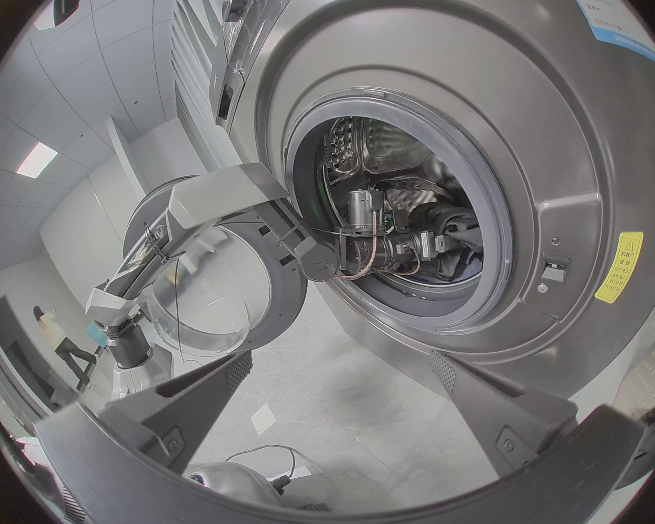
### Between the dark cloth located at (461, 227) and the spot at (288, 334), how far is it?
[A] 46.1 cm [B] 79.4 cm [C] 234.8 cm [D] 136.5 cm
B

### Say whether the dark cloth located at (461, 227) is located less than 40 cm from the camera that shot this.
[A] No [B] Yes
B

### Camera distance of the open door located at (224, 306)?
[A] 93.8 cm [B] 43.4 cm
B

